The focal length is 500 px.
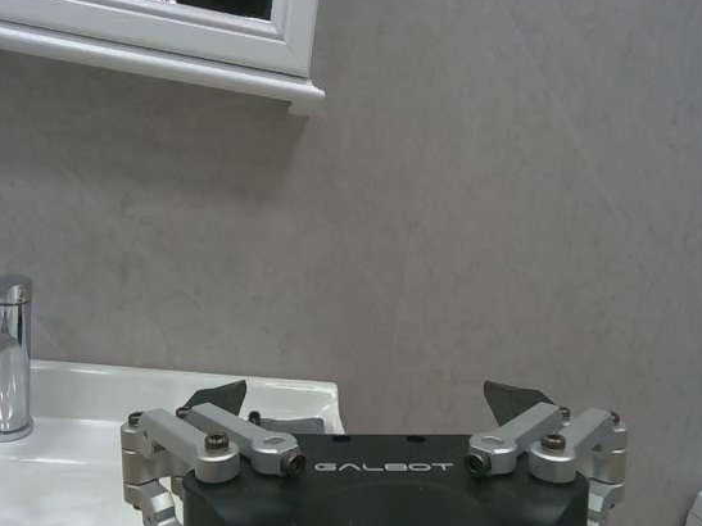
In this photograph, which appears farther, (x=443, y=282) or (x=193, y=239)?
(x=443, y=282)

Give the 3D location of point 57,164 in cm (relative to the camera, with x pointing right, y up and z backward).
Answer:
(-36.8, 12.3, -61.7)

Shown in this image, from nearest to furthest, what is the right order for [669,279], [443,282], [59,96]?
[59,96] → [443,282] → [669,279]

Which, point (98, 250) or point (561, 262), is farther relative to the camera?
point (561, 262)

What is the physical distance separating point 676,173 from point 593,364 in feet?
1.095

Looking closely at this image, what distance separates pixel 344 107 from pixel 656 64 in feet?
1.608

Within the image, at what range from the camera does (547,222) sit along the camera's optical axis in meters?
0.768

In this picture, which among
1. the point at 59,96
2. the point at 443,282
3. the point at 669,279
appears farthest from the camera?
the point at 669,279

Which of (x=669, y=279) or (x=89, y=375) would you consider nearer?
(x=89, y=375)

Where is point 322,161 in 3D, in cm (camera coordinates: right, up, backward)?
(-3.9, 13.9, -68.5)

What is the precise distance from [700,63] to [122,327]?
943 millimetres

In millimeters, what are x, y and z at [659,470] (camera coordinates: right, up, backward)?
(545, -368, -877)

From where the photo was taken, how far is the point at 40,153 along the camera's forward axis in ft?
2.005

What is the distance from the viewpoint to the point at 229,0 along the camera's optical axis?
0.558 m

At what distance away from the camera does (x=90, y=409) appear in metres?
0.636

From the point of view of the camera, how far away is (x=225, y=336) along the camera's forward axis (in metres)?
0.691

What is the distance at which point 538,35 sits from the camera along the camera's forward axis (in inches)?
28.45

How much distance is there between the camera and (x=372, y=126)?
69.2 centimetres

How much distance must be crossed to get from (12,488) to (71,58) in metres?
0.470

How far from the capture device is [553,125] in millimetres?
748

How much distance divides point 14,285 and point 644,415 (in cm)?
96.3

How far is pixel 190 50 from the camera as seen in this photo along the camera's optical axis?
53.0 centimetres
